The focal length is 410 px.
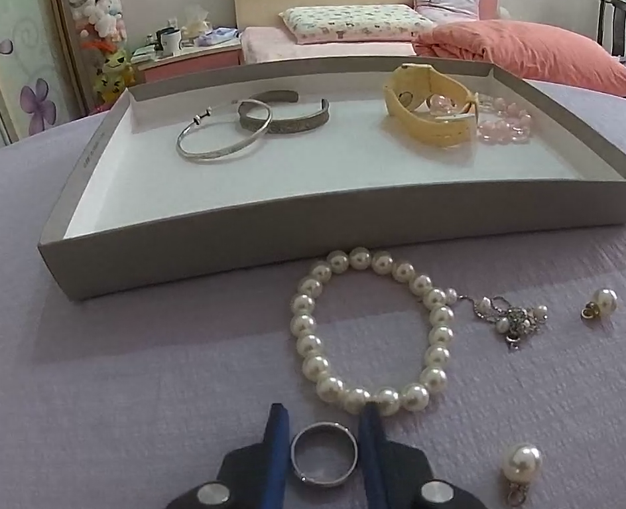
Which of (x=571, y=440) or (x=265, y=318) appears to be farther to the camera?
(x=265, y=318)

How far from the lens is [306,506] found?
10.3 cm

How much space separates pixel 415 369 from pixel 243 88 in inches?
10.56

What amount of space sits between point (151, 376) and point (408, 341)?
97 mm

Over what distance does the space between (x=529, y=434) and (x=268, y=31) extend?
2044mm

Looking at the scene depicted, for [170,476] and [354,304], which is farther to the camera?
[354,304]

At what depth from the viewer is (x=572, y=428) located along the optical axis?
0.12 meters

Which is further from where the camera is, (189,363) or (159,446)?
(189,363)

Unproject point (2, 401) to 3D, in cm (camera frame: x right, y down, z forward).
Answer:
(-13.5, 5.6, 12.9)

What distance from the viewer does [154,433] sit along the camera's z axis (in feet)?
0.40

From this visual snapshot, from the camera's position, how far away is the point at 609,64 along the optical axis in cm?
104.3

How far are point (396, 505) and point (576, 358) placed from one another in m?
0.11

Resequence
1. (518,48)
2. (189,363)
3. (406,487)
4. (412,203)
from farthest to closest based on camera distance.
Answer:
(518,48) > (412,203) > (189,363) > (406,487)

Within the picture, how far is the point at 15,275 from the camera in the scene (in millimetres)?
187

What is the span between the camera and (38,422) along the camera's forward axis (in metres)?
0.12

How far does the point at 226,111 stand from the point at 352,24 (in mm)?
1588

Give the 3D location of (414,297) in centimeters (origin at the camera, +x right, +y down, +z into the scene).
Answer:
(4.1, 1.7, 16.3)

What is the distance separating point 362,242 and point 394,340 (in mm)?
48

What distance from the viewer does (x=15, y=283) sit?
0.597 ft

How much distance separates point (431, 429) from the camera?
0.12m

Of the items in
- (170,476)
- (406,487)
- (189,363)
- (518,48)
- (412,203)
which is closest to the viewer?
(406,487)

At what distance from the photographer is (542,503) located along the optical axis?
9.7cm

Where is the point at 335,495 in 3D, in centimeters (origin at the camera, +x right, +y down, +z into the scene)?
(0.7, 7.1, 10.6)
